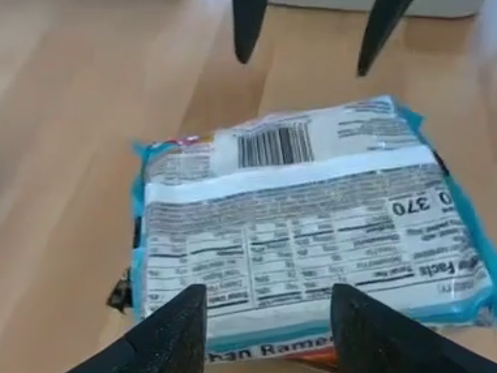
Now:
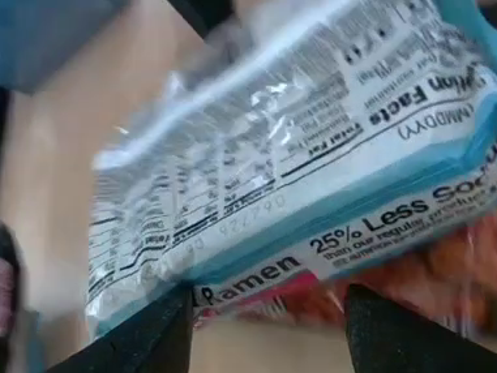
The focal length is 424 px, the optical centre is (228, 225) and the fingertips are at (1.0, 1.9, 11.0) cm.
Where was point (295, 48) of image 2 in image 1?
[356, 181]
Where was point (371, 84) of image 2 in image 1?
[415, 240]
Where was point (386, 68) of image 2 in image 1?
[427, 235]
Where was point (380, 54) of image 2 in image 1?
[422, 222]
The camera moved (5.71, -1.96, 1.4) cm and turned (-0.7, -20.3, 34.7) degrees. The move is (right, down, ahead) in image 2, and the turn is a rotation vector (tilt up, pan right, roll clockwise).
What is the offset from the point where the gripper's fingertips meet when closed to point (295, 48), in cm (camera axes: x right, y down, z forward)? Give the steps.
In image 1: (356, 181)
Lens distortion: small
Without the rotation = (356, 181) rotated by (0.7, 20.3, -34.7) degrees = (475, 42)
Parallax in x = 475 − 295 = 180 px
Pixels from centre = 475 − 228 = 247 px
Depth = (focal length × move right − pixels from centre × move ahead) / parallax = (424 × 5.71 − 247 × 1.4) / 180 = (2421.04 − 345.8) / 180 = 2075.24 / 180 = 11.5 cm
Right of the camera = (x − centre x) × depth / focal length = (295 − 228) × 11.5 / 424 = 1.8 cm
Down from the camera = (y − centre y) × depth / focal length = (48 − 225) × 11.5 / 424 = -4.8 cm
Offset = (right, down, depth) − fingertips = (1.8, -4.8, 11.5) − (1.0, 1.9, 11.0) = (0.8, -6.7, 0.5) cm
If I closed now, would that point be between the fingertips? no
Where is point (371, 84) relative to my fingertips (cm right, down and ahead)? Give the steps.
In image 1: (415, 240)
Lens distortion: small
Without the rotation = (415, 240) rotated by (0.7, 20.3, -34.7) degrees = (592, 48)
Parallax in x = 592 − 371 = 221 px
Pixels from centre = 592 − 228 = 364 px
Depth = (focal length × move right − pixels from centre × move ahead) / parallax = (424 × 5.71 − 364 × 1.4) / 221 = (2421.04 − 509.6) / 221 = 1911.44 / 221 = 8.6 cm
Right of the camera = (x − centre x) × depth / focal length = (371 − 228) × 8.6 / 424 = 2.9 cm
Down from the camera = (y − centre y) × depth / focal length = (84 − 225) × 8.6 / 424 = -2.9 cm
Offset = (right, down, depth) − fingertips = (2.9, -2.9, 8.6) − (1.0, 1.9, 11.0) = (1.9, -4.8, -2.4) cm
If I closed now, would that point be between the fingertips? no
